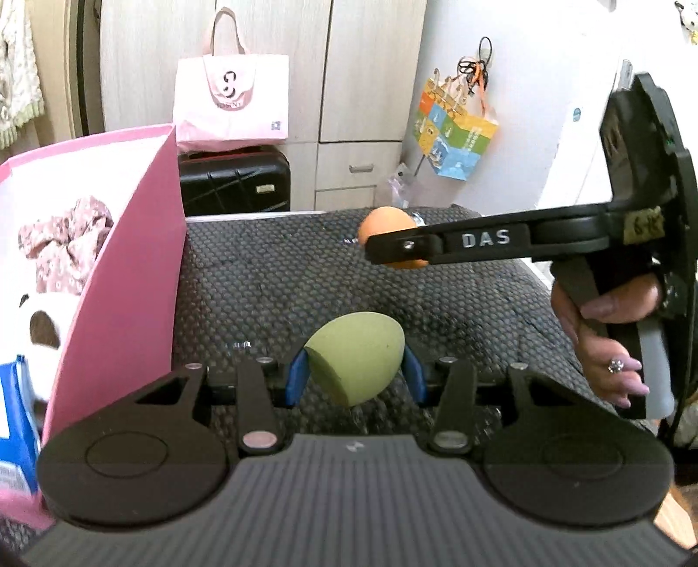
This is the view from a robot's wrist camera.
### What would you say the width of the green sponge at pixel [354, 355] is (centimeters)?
Roughly 4.3 centimeters

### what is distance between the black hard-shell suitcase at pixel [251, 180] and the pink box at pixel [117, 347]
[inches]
Roughly 30.0 inches

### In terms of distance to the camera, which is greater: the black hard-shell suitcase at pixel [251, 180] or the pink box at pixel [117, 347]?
The black hard-shell suitcase

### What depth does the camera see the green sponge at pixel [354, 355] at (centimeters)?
Roughly 12.5 centimeters

